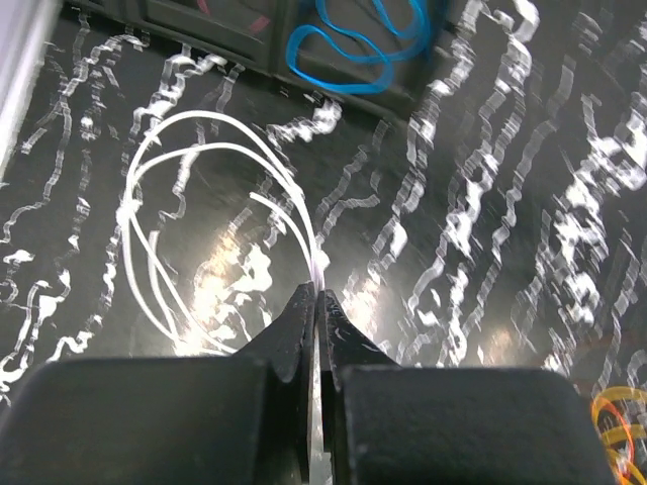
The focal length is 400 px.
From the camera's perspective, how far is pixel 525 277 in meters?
0.364

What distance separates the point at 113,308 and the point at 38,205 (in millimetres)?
111

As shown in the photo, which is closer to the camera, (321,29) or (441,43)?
(441,43)

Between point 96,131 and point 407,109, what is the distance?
267 millimetres

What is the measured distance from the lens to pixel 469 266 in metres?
0.361

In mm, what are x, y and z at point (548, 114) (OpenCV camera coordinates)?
(204, -120, 356)

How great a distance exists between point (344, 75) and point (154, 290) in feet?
0.802

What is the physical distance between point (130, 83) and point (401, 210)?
0.860 ft

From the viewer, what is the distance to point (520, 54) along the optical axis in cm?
35.2

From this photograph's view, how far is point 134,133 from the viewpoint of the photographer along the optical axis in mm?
342

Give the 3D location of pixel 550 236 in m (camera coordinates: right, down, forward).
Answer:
(0.209, -0.009, 0.363)

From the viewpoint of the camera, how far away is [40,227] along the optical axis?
34.3cm

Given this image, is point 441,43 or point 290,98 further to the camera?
point 290,98

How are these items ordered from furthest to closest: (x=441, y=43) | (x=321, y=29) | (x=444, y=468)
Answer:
(x=321, y=29) > (x=441, y=43) > (x=444, y=468)

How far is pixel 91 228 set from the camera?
345 millimetres

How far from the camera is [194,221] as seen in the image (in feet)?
1.143

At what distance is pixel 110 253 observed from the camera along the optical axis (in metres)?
0.347

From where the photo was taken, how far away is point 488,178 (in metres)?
0.357

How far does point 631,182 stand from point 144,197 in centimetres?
44.5

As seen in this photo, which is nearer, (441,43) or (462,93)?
(441,43)

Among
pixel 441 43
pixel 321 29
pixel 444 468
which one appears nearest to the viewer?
pixel 444 468

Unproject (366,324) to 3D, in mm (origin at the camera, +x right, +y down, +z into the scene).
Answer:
(38, 72, 360)

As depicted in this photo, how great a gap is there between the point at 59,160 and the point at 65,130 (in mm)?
26
